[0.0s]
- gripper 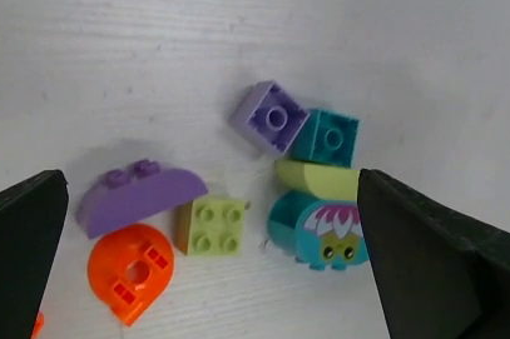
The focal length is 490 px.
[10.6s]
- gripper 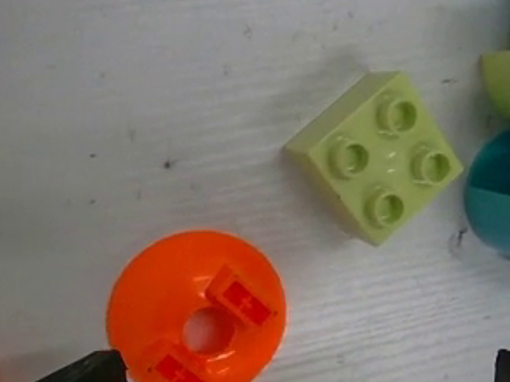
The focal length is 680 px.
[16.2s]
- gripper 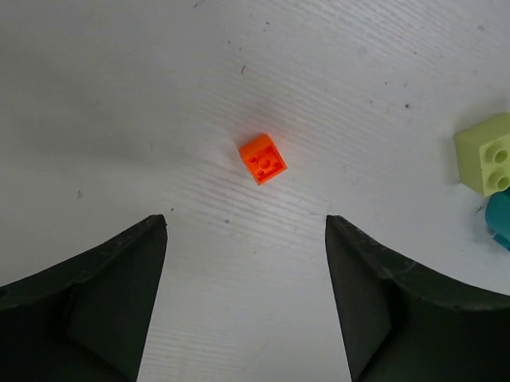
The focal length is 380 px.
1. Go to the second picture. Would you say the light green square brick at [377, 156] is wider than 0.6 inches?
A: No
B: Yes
B: Yes
